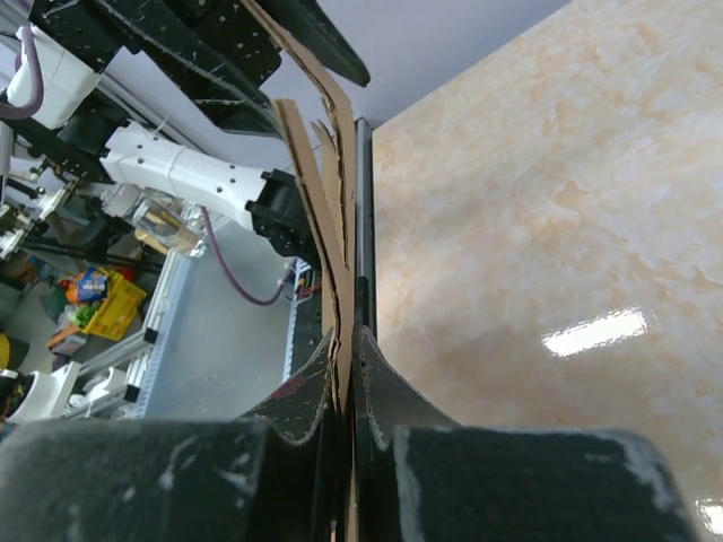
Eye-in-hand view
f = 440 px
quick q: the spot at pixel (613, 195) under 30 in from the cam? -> Yes.
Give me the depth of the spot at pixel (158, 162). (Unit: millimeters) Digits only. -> 516
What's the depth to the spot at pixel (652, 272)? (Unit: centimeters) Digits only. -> 35.7
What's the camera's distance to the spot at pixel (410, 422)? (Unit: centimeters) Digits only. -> 7.4
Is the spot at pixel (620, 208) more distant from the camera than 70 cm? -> No.
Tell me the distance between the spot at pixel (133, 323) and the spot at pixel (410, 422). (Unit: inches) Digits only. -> 137.7
